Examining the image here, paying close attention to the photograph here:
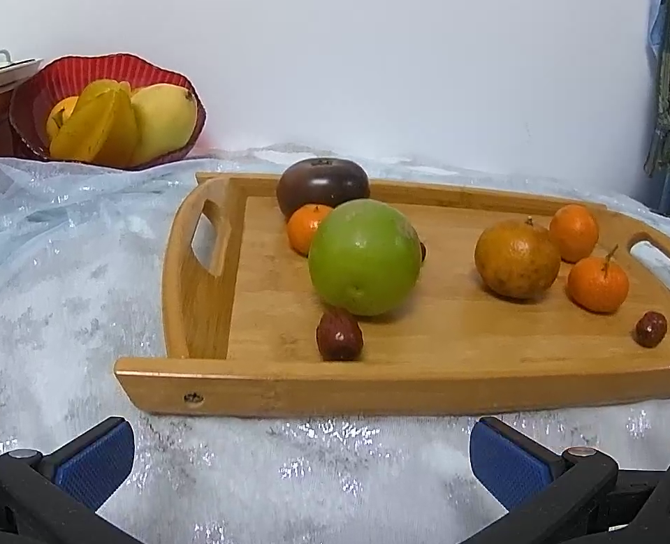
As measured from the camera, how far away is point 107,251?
13.05 inches

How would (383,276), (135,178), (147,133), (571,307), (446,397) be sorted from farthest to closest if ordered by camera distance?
(147,133) > (135,178) > (571,307) > (383,276) > (446,397)

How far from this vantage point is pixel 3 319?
26.0cm

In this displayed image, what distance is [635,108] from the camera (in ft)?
2.421

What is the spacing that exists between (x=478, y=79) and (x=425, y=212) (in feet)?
1.247

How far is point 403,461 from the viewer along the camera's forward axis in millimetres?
202

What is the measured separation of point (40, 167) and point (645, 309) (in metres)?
0.478

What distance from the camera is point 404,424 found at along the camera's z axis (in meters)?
0.219

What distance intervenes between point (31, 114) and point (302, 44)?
0.359 m

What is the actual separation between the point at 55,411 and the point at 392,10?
0.640 meters

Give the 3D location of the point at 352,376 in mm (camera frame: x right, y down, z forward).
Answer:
(7, 42, 206)

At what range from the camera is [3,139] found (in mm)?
466

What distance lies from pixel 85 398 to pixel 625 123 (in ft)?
2.829

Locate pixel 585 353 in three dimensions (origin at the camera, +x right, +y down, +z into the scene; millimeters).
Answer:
(141, 44, 267)

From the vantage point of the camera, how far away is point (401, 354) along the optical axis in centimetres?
25.3

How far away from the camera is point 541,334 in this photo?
11.04 inches

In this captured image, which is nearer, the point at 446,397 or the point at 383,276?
the point at 446,397

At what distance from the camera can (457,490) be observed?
7.56 inches

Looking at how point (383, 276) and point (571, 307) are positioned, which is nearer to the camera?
point (383, 276)

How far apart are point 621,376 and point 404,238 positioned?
129 mm

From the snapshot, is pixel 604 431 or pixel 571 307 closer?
pixel 604 431

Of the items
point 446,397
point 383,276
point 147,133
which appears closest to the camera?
point 446,397

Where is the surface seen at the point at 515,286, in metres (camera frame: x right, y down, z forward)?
(0.106, 0.008, 0.294)
